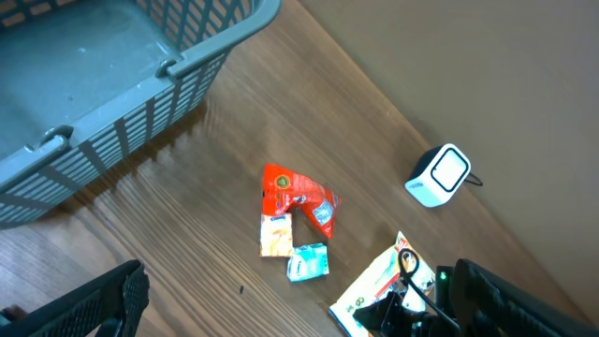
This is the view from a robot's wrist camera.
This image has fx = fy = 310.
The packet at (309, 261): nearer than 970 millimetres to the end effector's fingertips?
yep
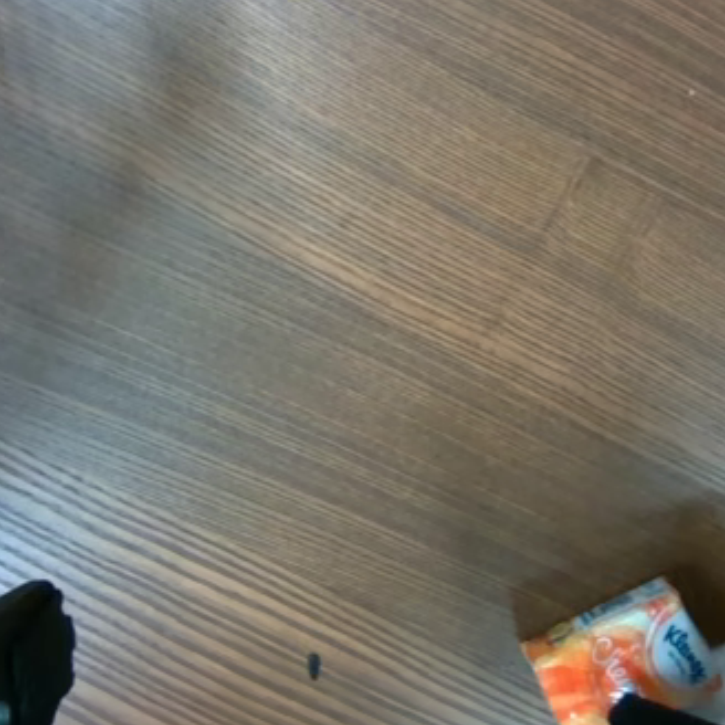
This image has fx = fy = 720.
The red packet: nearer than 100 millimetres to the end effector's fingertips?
nope
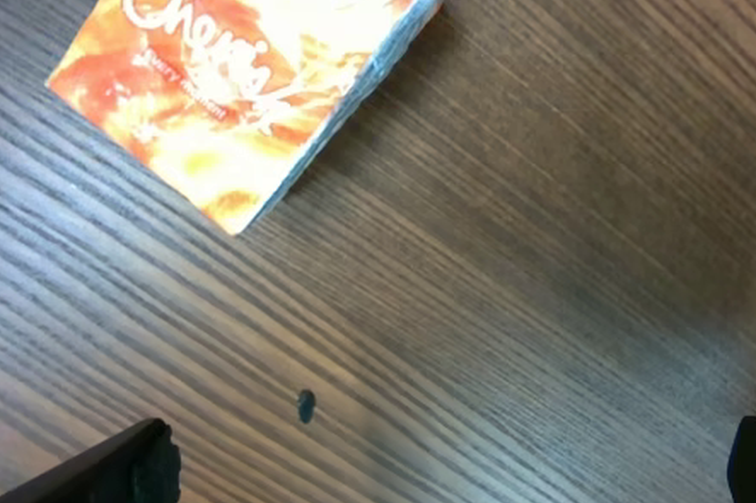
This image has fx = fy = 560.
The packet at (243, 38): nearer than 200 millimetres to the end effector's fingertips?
yep
